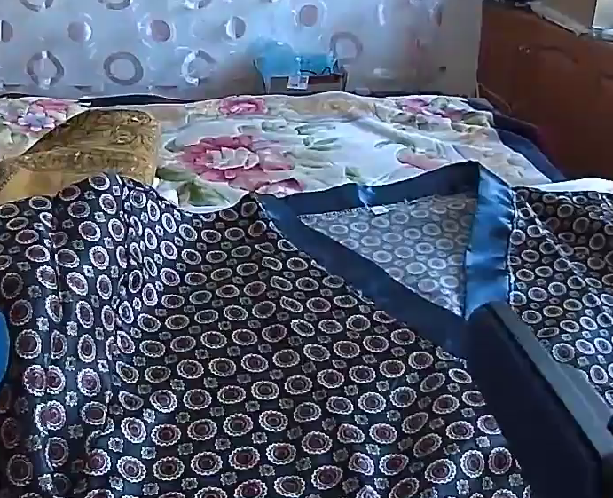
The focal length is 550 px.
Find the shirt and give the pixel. (x=248, y=402)
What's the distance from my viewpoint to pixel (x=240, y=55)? 203.2 cm
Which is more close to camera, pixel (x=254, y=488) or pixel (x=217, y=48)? pixel (x=254, y=488)
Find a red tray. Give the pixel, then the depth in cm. I can't see the red tray here.
